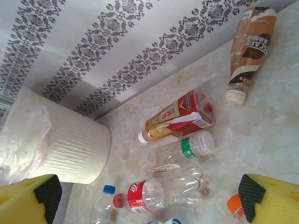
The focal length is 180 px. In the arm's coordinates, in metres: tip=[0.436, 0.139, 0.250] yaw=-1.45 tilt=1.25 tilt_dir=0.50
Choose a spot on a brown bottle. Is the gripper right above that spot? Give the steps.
Brown bottle: at (250, 44)
Where the gripper would land: (294, 219)
Gap right in the picture ≈ 0.054 m (as if seen from straight overhead; perspective puts the point's pixel left of the landing spot)
Gap up in the picture ≈ 0.243 m
Picture right, in the arm's axes = (cos(yaw), sin(yaw)) = (cos(-1.45), sin(-1.45)) = (0.121, -0.993)
Picture up, in the arm's axes = (-sin(yaw), cos(yaw)) = (0.993, 0.121)
Move = gap right × picture right + gap up × picture up = 0.054 × (0.121, -0.993) + 0.243 × (0.993, 0.121) = (0.248, -0.024) m
Target = tip + move = (0.436, 0.139) + (0.248, -0.024) = (0.684, 0.115) m
Distance to move = √(0.248² + (-0.024)²) = 0.249 m
Lined up (within 0.02 m)? 0.249 ≥ 0.02, so no
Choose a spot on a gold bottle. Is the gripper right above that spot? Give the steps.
Gold bottle: at (180, 117)
Where the gripper would land: (294, 219)
Gap right in the picture ≈ -0.098 m
Gap up in the picture ≈ 0.171 m
Picture right, in the arm's axes = (cos(yaw), sin(yaw)) = (cos(-1.45), sin(-1.45)) = (0.121, -0.993)
Picture up, in the arm's axes = (-sin(yaw), cos(yaw)) = (0.993, 0.121)
Move = gap right × picture right + gap up × picture up = -0.098 × (0.121, -0.993) + 0.171 × (0.993, 0.121) = (0.158, 0.118) m
Target = tip + move = (0.436, 0.139) + (0.158, 0.118) = (0.594, 0.257) m
Distance to move = √(0.158² + 0.118²) = 0.197 m
Lined up (within 0.02 m)? 0.197 ≥ 0.02, so no
